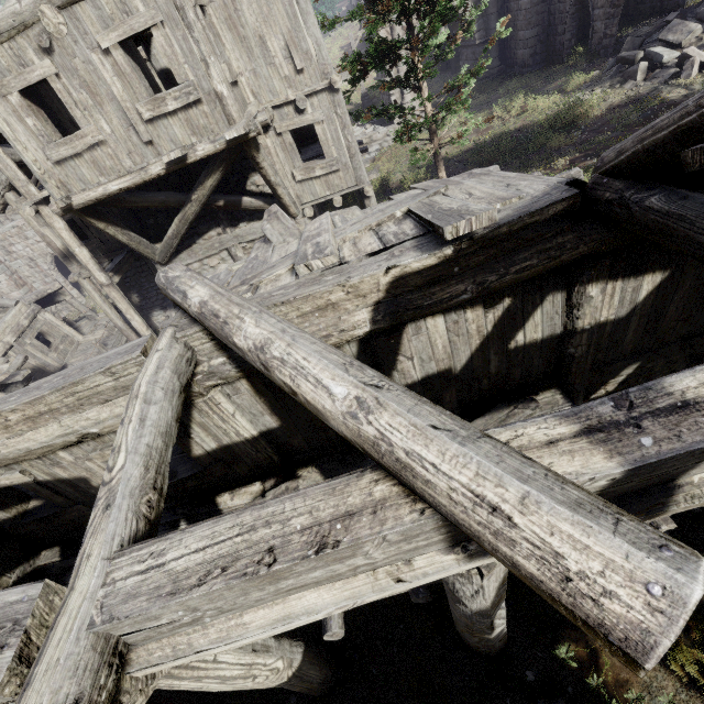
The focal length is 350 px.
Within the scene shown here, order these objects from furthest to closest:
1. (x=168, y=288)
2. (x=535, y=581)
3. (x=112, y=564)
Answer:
(x=168, y=288) → (x=112, y=564) → (x=535, y=581)

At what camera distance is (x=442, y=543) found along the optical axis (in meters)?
1.92

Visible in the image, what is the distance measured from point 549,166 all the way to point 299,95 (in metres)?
8.18

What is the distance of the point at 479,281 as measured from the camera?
375 cm

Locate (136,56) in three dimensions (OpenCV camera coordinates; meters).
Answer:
(-5.19, -7.13, 8.49)

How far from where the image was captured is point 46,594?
208 cm

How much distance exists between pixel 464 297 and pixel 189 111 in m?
7.48

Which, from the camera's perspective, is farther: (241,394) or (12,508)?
(12,508)

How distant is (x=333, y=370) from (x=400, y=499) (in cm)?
79

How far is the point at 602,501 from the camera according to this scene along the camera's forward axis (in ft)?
4.42

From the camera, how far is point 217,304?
3.10 meters

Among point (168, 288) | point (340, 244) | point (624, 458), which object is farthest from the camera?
point (340, 244)

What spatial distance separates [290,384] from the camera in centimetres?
228

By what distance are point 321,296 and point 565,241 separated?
8.47ft

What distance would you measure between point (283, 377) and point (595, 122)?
15.9 m

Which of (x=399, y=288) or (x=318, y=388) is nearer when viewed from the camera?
(x=318, y=388)

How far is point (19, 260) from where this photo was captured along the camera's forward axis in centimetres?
2323

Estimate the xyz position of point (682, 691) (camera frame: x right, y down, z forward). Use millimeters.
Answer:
(3599, 3694, 3832)

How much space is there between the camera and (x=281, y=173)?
33.9ft

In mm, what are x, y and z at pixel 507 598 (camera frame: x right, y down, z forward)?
(2123, 3368, 4801)

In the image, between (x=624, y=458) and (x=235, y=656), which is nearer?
(x=624, y=458)

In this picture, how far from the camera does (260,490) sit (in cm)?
575

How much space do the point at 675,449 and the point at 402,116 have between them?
14111 millimetres
